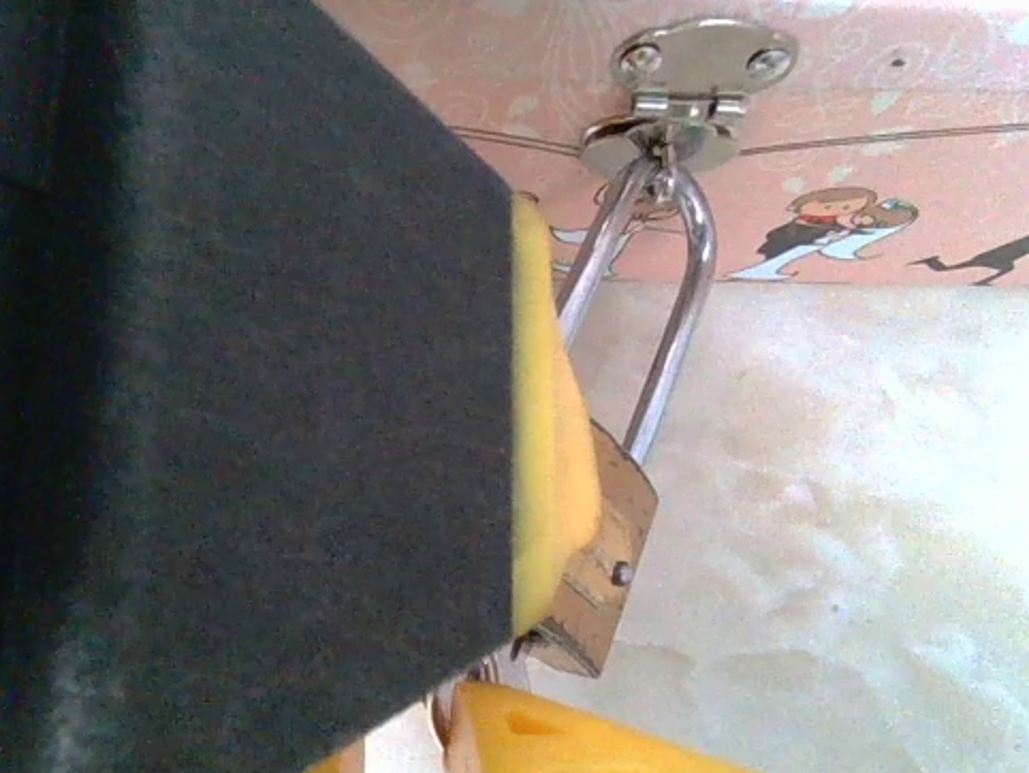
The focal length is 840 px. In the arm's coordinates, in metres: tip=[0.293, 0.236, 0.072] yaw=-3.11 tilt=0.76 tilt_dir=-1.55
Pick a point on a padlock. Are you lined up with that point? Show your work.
Padlock: at (618, 534)
Spot straight below the gripper: (413, 721)
Offset right in the image ≈ 0.026 m
Offset up in the image ≈ 0.022 m
Image right, in the arm's axes = (cos(yaw), sin(yaw)) = (cos(-3.11), sin(-3.11)) = (-1.000, -0.032)
Image up, in the arm's axes = (-sin(yaw), cos(yaw)) = (0.032, -1.000)
Move = offset right * image right + offset up * image up = 0.026 * (-1.000, -0.032) + 0.022 * (0.032, -1.000) = (-0.025, -0.023) m
Target = tip + move = (0.293, 0.236) + (-0.025, -0.023) = (0.268, 0.213) m
Length of the move = sqrt((-0.025)^2 + (-0.023)^2) = 0.034 m
Lined up (within 0.02 m)? 0.034 >= 0.02, so no
